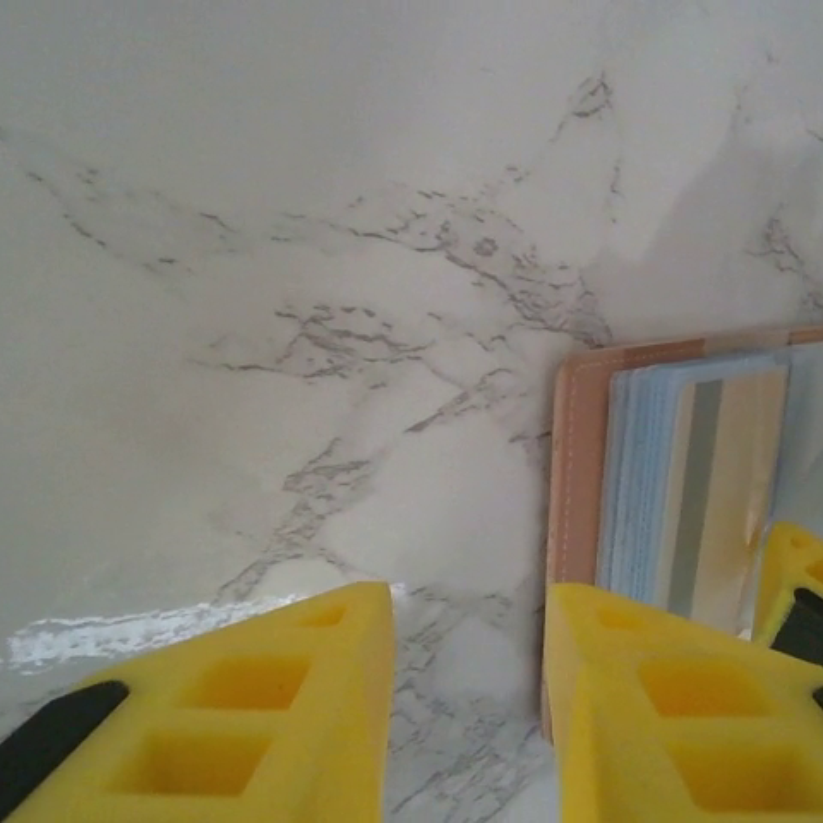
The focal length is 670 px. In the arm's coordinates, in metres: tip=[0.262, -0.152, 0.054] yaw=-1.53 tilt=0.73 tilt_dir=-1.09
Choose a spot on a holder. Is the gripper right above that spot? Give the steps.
Holder: at (576, 451)
Where the gripper would land: (325, 520)
Gap right in the image ≈ 0.063 m
Gap up in the image ≈ 0.004 m
Image right, in the arm's axes = (cos(yaw), sin(yaw)) = (cos(-1.53), sin(-1.53)) = (0.041, -0.999)
Image up, in the arm's axes = (-sin(yaw), cos(yaw)) = (0.999, 0.041)
Move = gap right × image right + gap up × image up = 0.063 × (0.041, -0.999) + 0.004 × (0.999, 0.041) = (0.007, -0.063) m
Target = tip + move = (0.262, -0.152) + (0.007, -0.063) = (0.269, -0.215) m
Length of the move = √(0.007² + (-0.063)²) = 0.063 m
Lined up (within 0.02 m)? 0.063 ≥ 0.02, so no
